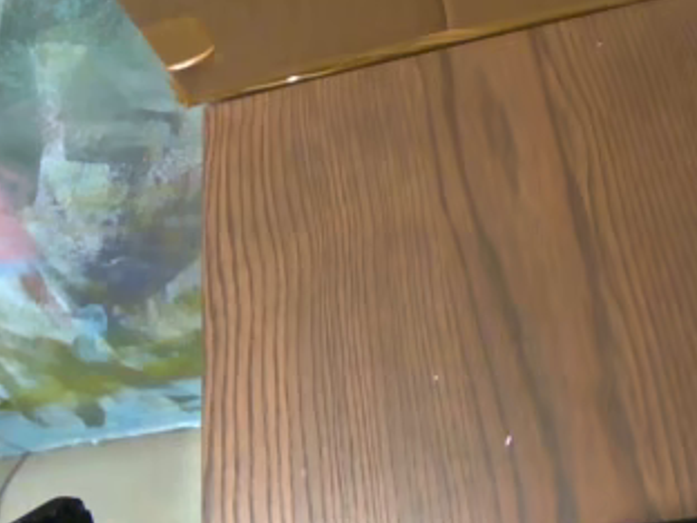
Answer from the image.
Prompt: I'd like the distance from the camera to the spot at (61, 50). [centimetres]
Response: 55.6 centimetres.

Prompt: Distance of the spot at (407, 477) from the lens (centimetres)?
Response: 41.8 centimetres.

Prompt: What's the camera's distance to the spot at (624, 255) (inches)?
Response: 17.4 inches.

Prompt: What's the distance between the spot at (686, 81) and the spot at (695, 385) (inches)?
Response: 8.5 inches.

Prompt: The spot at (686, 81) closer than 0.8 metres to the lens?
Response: Yep.

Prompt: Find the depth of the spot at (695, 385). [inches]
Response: 15.6 inches.

